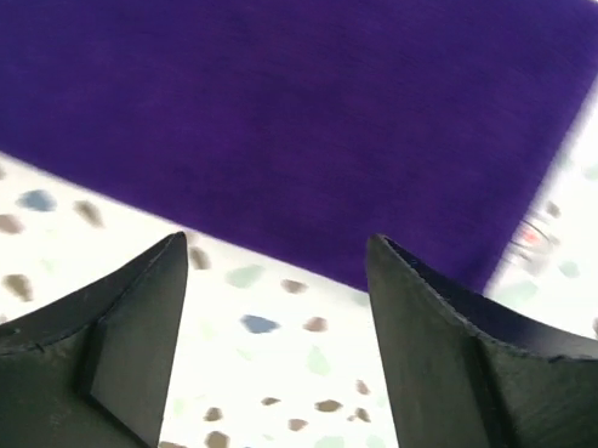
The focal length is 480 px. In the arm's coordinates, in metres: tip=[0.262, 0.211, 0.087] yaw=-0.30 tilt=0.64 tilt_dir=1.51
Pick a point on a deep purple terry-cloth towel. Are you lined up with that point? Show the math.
Deep purple terry-cloth towel: pixel (283, 71)
Spot straight below the gripper: (301, 192)
Error right in the image: about -0.009 m
Error up in the image: about 0.052 m
Image right, in the arm's axes = (cos(yaw), sin(yaw)) = (cos(-0.30), sin(-0.30)) = (0.955, -0.296)
Image up, in the arm's axes = (-sin(yaw), cos(yaw)) = (0.296, 0.955)
Move = error right * image right + error up * image up = -0.009 * (0.955, -0.296) + 0.052 * (0.296, 0.955) = (0.007, 0.052) m
Target = tip + move = (0.262, 0.211) + (0.007, 0.052) = (0.269, 0.263) m
Length of the move = sqrt(0.007^2 + 0.052^2) = 0.052 m
Lined up (within 0.02 m)? 0.052 >= 0.02, so no
